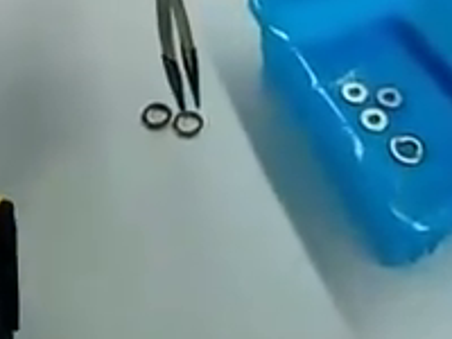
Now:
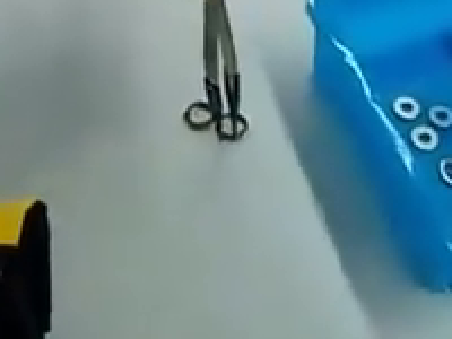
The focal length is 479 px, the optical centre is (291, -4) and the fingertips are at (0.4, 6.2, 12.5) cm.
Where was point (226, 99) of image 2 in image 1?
[184, 76]
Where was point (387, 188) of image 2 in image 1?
[340, 171]
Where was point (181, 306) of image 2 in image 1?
[150, 299]
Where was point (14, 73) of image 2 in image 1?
out of view
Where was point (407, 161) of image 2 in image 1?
[358, 143]
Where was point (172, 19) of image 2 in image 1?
[125, 26]
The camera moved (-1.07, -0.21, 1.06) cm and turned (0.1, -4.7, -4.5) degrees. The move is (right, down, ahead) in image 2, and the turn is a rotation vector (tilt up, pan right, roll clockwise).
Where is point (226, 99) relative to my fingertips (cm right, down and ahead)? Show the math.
Match in image 1: (184, 76)
Lens distortion: too large to triangulate
Depth: about 23.7 cm
Right of the camera = (x - centre x) * depth / focal length = (226 - 291) * 23.7 / 479 = -3.2 cm
Down from the camera = (y - centre y) * depth / focal length = (99 - (-4)) * 23.7 / 479 = 5.1 cm
From the fingertips = (right, down, depth) - fingertips = (-3.2, 5.1, 23.7) - (0.4, 6.2, 12.5) = (-3.6, -1.1, 11.2) cm
Would the fingertips close on that exact spot? no
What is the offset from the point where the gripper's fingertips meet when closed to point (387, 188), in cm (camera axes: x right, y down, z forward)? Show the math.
Match in image 1: (340, 171)
Lens distortion: too large to triangulate
Depth: about 20.2 cm
Right of the camera: about 4.4 cm
Down from the camera: about 8.7 cm
From the fingertips = (right, down, depth) - fingertips = (4.4, 8.7, 20.2) - (0.4, 6.2, 12.5) = (4.0, 2.5, 7.7) cm
Would the fingertips close on that exact spot? no
